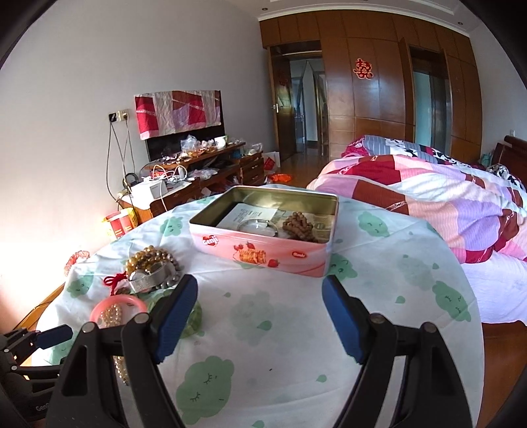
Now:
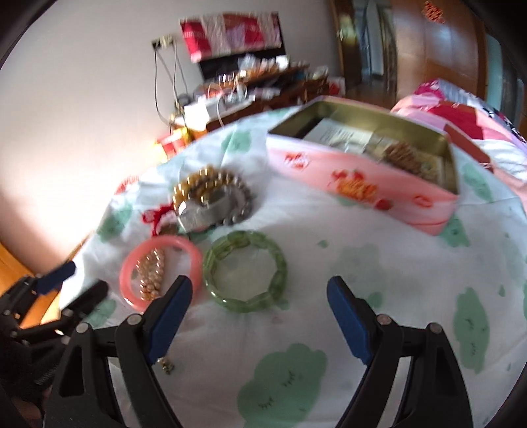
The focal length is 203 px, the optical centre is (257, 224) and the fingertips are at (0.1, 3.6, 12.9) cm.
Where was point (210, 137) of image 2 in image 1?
[151, 222]
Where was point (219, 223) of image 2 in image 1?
[158, 286]
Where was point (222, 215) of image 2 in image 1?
[160, 280]
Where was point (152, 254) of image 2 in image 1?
[112, 307]
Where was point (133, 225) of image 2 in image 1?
[96, 287]
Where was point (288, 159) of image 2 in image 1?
[204, 239]
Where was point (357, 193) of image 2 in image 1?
[253, 258]
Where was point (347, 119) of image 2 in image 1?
[257, 201]
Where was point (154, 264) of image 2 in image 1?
[114, 314]
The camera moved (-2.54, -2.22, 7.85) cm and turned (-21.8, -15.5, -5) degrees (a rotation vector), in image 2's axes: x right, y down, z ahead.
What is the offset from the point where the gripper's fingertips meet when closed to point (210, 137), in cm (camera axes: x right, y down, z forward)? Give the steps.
Match in image 1: (151, 222)
Lens distortion: too large to triangulate
Depth ~ 29.5 cm
Right of the camera ~ -7.5 cm
Down from the camera ~ -13.8 cm
Offset = (right, down, depth) - fingertips = (-7.5, -13.8, 29.5) - (0.1, 3.6, 12.9) = (-7.6, -17.4, 16.6) cm
If I closed now, would that point be between the fingertips? no
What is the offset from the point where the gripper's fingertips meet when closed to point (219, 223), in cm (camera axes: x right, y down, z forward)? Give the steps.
Match in image 1: (158, 286)
Lens distortion: too large to triangulate
Depth ~ 17.3 cm
Right of the camera = (x - centre x) * depth / focal length = (219 - 257) * 17.3 / 203 = -3.2 cm
Down from the camera = (y - centre y) * depth / focal length = (223 - 224) * 17.3 / 203 = -0.1 cm
Offset = (right, down, depth) - fingertips = (-3.2, -0.1, 17.3) - (0.1, 3.6, 12.9) = (-3.3, -3.7, 4.4) cm
If I closed now, would that point be between the fingertips? no
